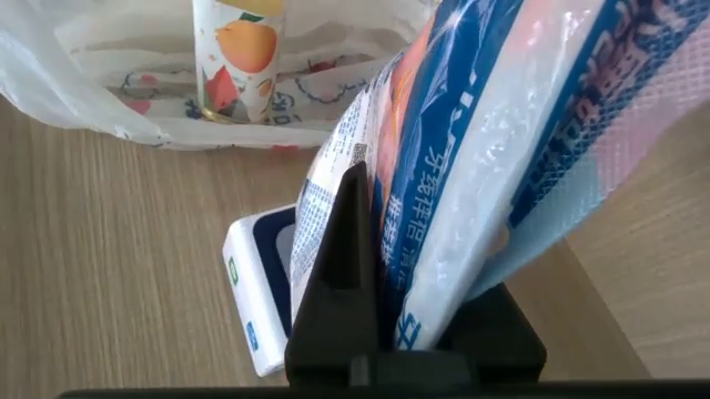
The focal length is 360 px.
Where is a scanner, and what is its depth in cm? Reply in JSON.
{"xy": [261, 283], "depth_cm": 22.3}
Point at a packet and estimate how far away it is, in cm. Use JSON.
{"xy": [488, 166], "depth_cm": 5.7}
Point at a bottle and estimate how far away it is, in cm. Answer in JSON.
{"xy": [240, 55], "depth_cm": 26.1}
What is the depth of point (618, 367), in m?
0.36
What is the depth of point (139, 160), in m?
0.29
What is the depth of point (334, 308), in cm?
7.4
